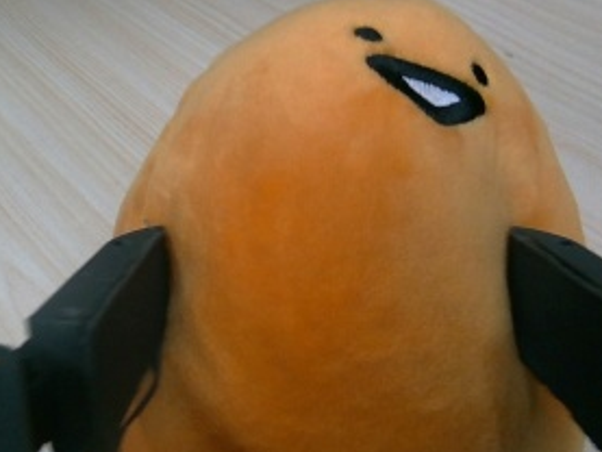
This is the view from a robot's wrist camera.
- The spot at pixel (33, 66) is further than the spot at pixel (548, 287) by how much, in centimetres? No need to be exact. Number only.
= 17
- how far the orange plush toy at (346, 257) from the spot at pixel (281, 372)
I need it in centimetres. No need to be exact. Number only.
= 2
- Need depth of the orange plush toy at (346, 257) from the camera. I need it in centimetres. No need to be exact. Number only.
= 8
